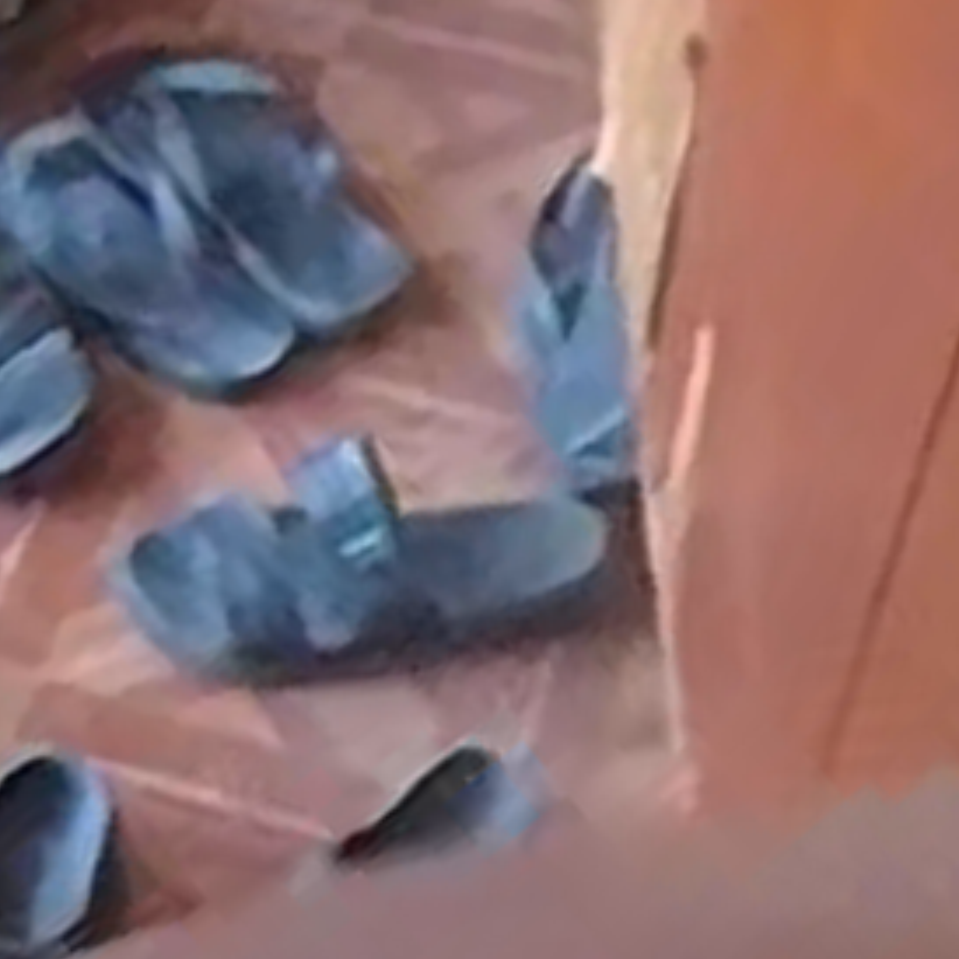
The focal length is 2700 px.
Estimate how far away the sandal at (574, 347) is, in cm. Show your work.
Opposite edges: (563, 171), (602, 495)
True size: about 18.7 cm
Size in pixels = sqrt((602 - 563)^2 + (495 - 171)^2) = 326 px
Distance = focal length * true size / size in pixels = 2700 * 18.7 / 326 = 154.9 cm
